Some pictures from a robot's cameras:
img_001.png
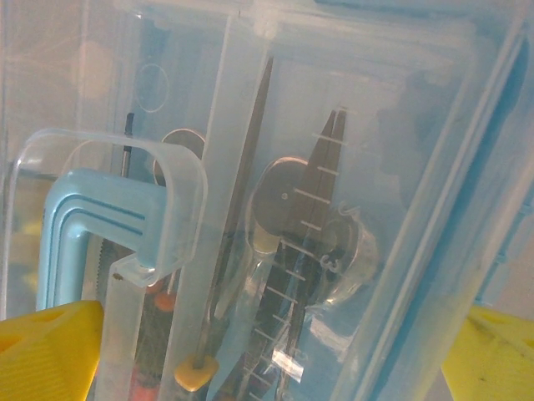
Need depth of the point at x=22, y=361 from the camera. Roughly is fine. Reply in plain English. It's about 64 millimetres away.
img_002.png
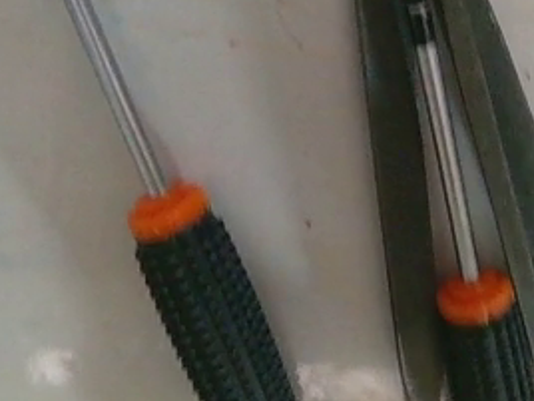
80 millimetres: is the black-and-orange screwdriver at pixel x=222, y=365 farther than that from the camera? Yes.
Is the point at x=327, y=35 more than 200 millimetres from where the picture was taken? No.
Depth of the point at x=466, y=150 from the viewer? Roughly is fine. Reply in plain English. That's 108 millimetres.
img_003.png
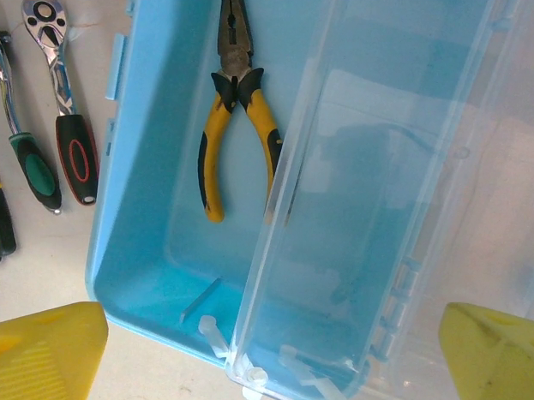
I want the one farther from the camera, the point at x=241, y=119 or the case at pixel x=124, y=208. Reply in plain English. My answer is the point at x=241, y=119.
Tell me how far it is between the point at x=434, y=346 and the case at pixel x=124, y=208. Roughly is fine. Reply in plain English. Estimated: 210 millimetres.
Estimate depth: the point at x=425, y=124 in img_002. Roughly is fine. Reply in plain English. That's 105 millimetres.
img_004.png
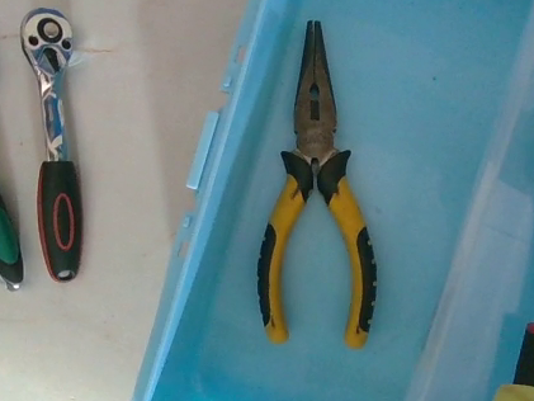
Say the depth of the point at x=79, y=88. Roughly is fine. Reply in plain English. 281 millimetres, roughly.
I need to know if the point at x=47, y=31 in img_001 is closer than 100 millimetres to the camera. No.
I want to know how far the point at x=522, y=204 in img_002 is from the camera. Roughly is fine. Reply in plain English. Around 111 millimetres.
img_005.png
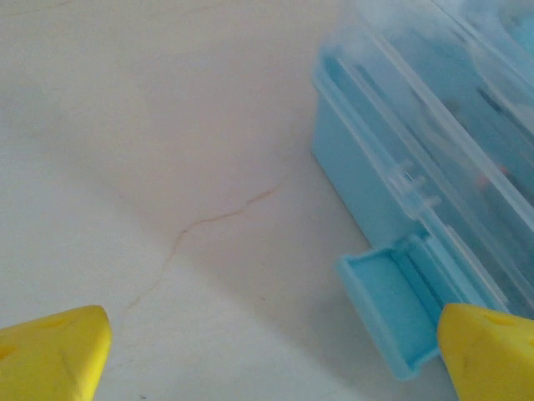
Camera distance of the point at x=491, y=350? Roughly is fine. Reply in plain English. It's 72 millimetres away.
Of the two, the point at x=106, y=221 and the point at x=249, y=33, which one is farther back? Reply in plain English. Farther: the point at x=249, y=33
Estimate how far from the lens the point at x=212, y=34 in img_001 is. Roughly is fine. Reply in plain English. About 205 millimetres.
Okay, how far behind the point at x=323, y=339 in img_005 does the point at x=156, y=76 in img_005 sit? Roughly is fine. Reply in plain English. Roughly 93 millimetres farther from the camera.
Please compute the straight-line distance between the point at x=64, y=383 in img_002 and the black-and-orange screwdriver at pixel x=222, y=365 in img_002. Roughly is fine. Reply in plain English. Around 28 millimetres.
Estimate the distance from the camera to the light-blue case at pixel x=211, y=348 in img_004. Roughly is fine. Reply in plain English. Roughly 262 millimetres from the viewpoint.
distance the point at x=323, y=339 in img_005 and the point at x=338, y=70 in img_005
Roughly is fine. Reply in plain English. They're about 142 millimetres apart.
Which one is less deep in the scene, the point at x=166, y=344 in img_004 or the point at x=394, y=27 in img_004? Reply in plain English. The point at x=166, y=344 in img_004 is nearer.
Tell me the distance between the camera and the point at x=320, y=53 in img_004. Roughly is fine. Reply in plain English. Roughly 257 millimetres from the viewpoint.
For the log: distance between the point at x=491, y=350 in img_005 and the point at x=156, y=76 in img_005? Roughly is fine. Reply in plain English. Straight line: 278 millimetres.
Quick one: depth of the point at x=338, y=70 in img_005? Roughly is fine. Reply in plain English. Depth: 166 millimetres.
